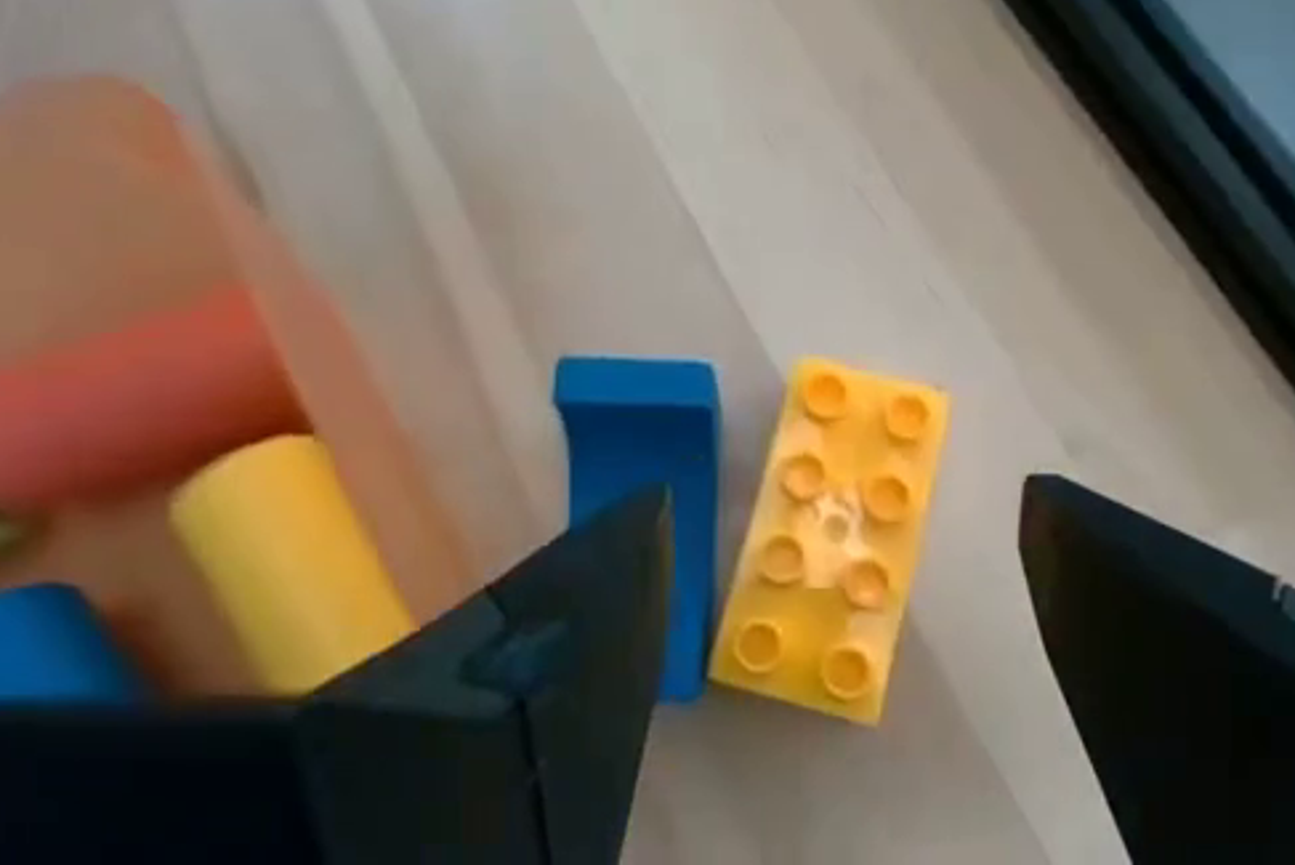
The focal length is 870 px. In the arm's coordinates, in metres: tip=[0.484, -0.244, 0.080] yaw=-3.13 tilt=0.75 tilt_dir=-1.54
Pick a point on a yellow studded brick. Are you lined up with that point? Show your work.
Yellow studded brick: at (836, 533)
Going straight down, the gripper lands at: (826, 605)
Offset right in the image ≈ 0.002 m
Offset up in the image ≈ 0.013 m
Image right, in the arm's axes = (cos(yaw), sin(yaw)) = (cos(-3.13), sin(-3.13)) = (-1.000, -0.012)
Image up, in the arm's axes = (-sin(yaw), cos(yaw)) = (0.012, -1.000)
Move = offset right × image right + offset up × image up = 0.002 × (-1.000, -0.012) + 0.013 × (0.012, -1.000) = (-0.002, -0.013) m
Goal = tip + move = (0.484, -0.244) + (-0.002, -0.013) = (0.482, -0.257) m
Distance to move = √((-0.002)² + (-0.013)²) = 0.013 m
Lined up (within 0.02 m)? 0.013 < 0.02, so yes
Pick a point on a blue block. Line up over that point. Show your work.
Blue block: at (639, 437)
Going straight down, the gripper lands at: (826, 605)
Offset right in the image ≈ -0.035 m
Offset up in the image ≈ 0.029 m
Image right, in the arm's axes = (cos(yaw), sin(yaw)) = (cos(-3.13), sin(-3.13)) = (-1.000, -0.012)
Image up, in the arm's axes = (-sin(yaw), cos(yaw)) = (0.012, -1.000)
Move = offset right × image right + offset up × image up = -0.035 × (-1.000, -0.012) + 0.029 × (0.012, -1.000) = (0.035, -0.029) m
Goal = tip + move = (0.484, -0.244) + (0.035, -0.029) = (0.519, -0.273) m
Distance to move = √(0.035² + (-0.029)²) = 0.045 m
Lined up already (within 0.02 m)? 0.045 ≥ 0.02, so no
